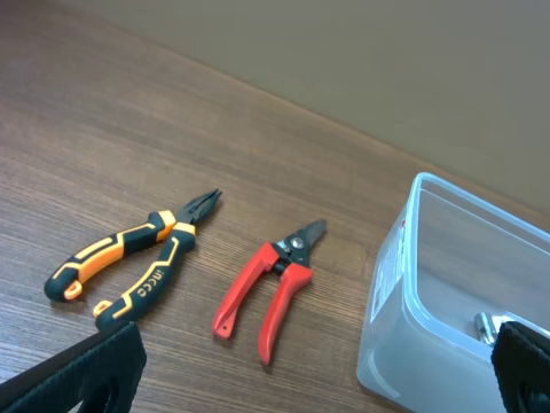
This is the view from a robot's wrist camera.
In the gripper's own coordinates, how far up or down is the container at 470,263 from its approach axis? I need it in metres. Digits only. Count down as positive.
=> 0.139
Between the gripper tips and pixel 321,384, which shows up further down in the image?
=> pixel 321,384
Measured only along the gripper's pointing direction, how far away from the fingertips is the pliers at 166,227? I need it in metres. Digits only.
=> 0.180
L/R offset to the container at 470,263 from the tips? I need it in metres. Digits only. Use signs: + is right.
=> 0.147
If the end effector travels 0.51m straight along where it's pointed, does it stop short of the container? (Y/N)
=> N
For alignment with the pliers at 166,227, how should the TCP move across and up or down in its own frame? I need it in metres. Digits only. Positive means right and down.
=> -0.120, 0.068
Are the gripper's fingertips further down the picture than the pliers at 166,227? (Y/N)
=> Y
